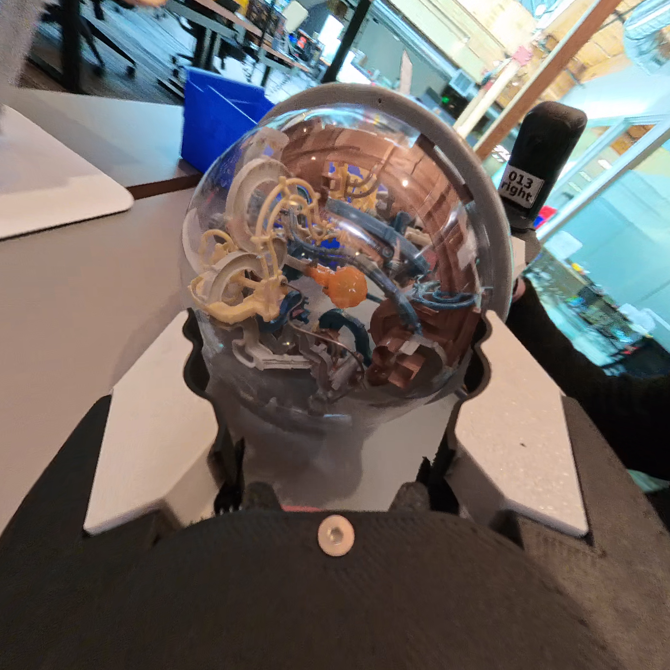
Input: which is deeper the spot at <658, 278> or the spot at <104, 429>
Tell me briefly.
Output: I think the spot at <658, 278>.
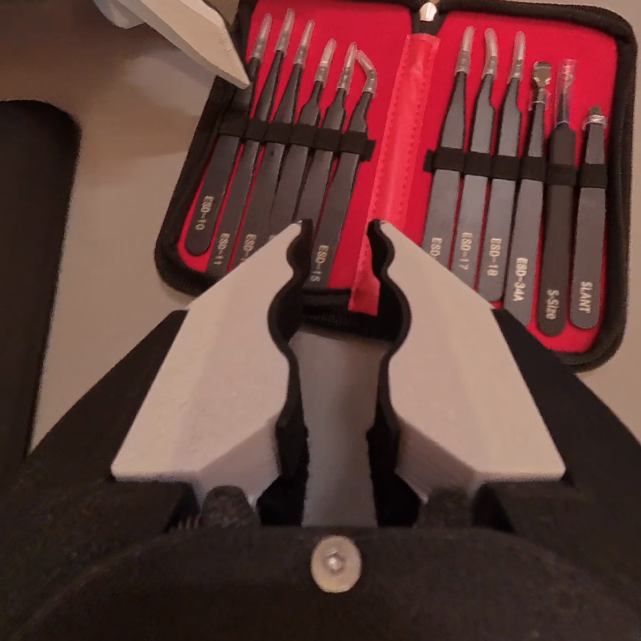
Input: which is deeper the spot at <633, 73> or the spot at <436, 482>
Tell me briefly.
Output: I think the spot at <633, 73>.
